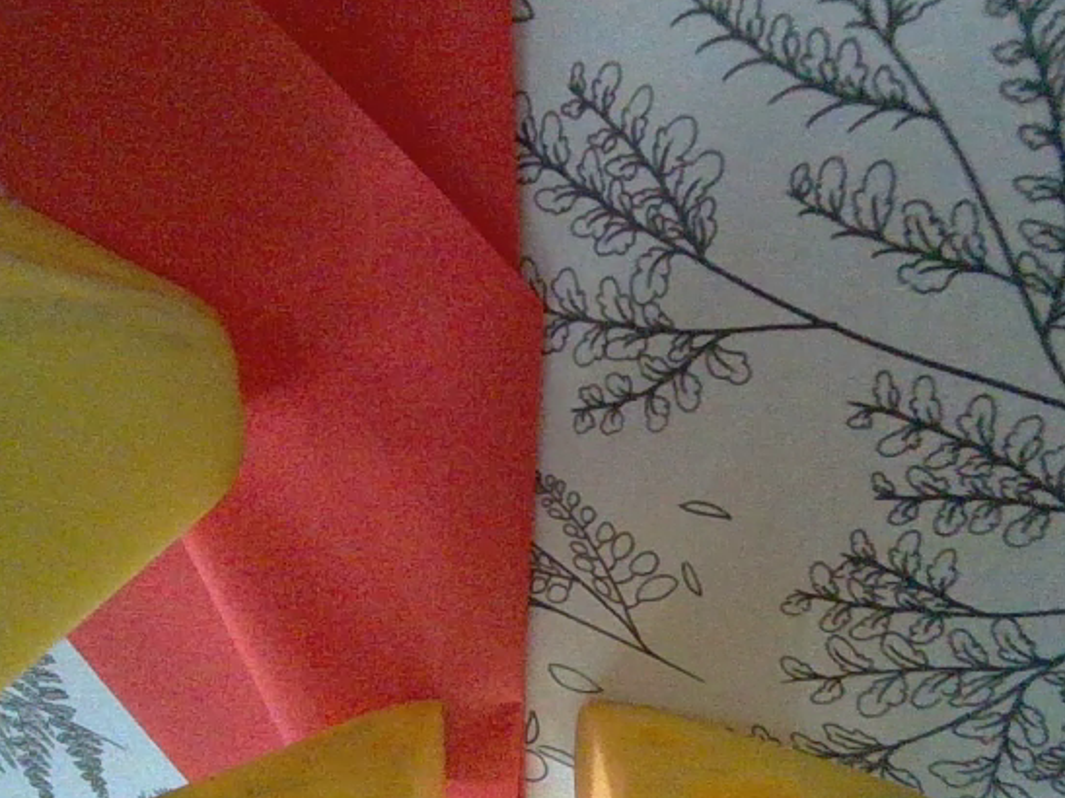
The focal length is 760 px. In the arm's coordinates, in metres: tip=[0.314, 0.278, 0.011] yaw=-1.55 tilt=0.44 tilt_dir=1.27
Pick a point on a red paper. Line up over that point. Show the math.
Red paper: pixel (156, 113)
Where the gripper would land: (519, 734)
Error right in the image ≈ -0.036 m
Error up in the image ≈ 0.072 m
Image right, in the arm's axes = (cos(yaw), sin(yaw)) = (cos(-1.55), sin(-1.55)) = (0.021, -1.000)
Image up, in the arm's axes = (-sin(yaw), cos(yaw)) = (1.000, 0.021)
Move = error right * image right + error up * image up = -0.036 * (0.021, -1.000) + 0.072 * (1.000, 0.021) = (0.071, 0.038) m
New position = tip + move = (0.314, 0.278) + (0.071, 0.038) = (0.385, 0.316) m
Length of the move = sqrt(0.071^2 + 0.038^2) = 0.081 m
Lined up to begin with (within 0.02 m)? 0.081 >= 0.02, so no
